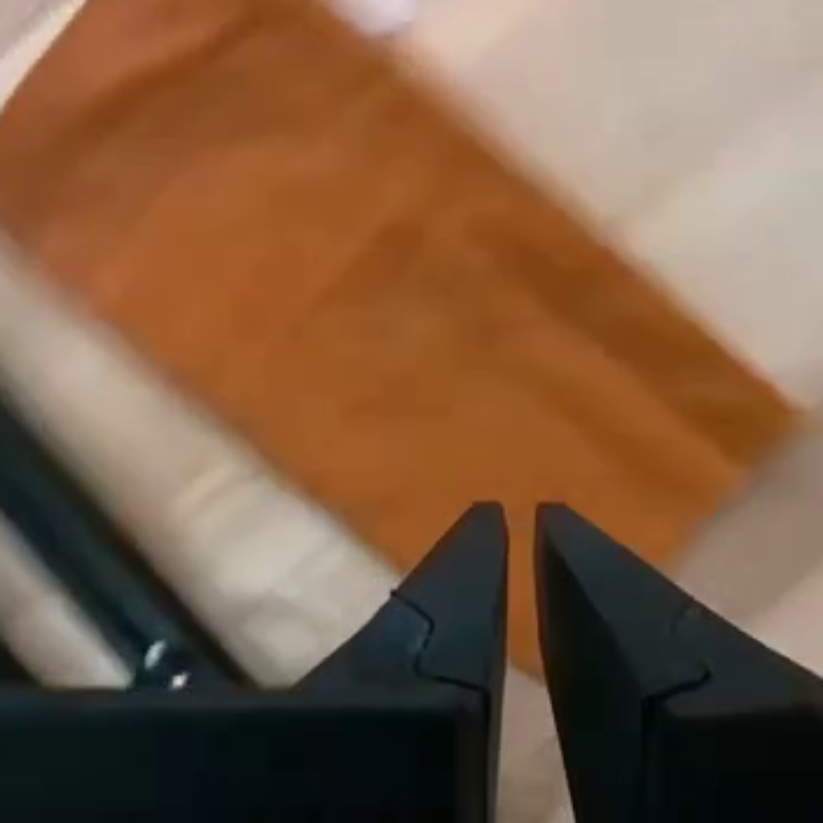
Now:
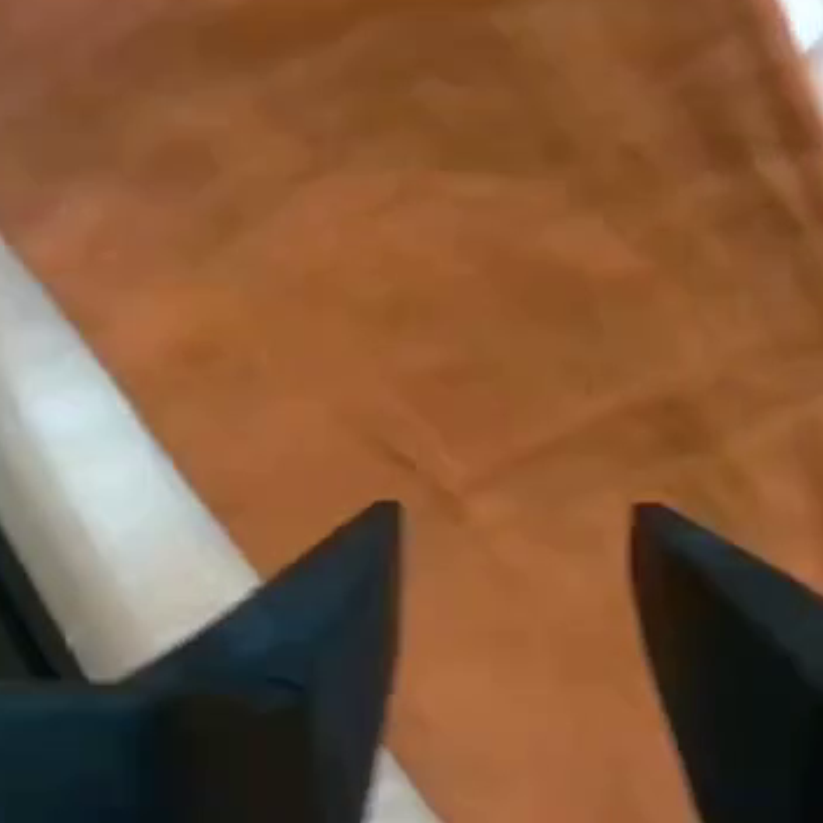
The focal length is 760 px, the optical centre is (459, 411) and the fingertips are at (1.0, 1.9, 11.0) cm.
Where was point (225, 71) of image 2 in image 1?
[106, 136]
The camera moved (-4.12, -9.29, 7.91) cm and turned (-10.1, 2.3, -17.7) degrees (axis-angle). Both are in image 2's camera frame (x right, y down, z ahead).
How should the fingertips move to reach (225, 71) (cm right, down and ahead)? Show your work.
In image 1: (106, 136)
Lens distortion: small
With the camera's turn undone = (106, 136) rotated by (10.1, -2.3, 17.7) degrees = (166, -148)
Parallax in y = -148 - 71 = -219 px
Pixels from centre = -148 - 411 = -559 px
Depth = (focal length * move down - pixels from centre * move ahead) / parallax = (760 * (-9.29) - (-559) * 7.91) / (-219) = (-7060.4 - (-4421.69)) / (-219) = -2638.71 / (-219) = 12.0 cm
Right of the camera = (x - centre x) * depth / focal length = (225 - 459) * 12.0 / 760 = -3.7 cm
Down from the camera = (y - centre y) * depth / focal length = (71 - 411) * 12.0 / 760 = -5.4 cm
Offset = (right, down, depth) - fingertips = (-3.7, -5.4, 12.0) - (1.0, 1.9, 11.0) = (-4.7, -7.3, 1.0) cm
If I closed now, would that point be between the fingertips? no
